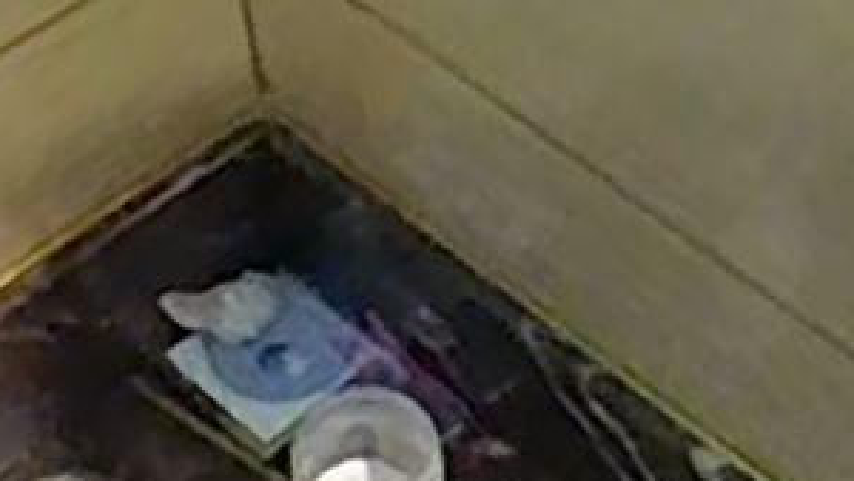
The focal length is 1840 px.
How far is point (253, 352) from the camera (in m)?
0.892
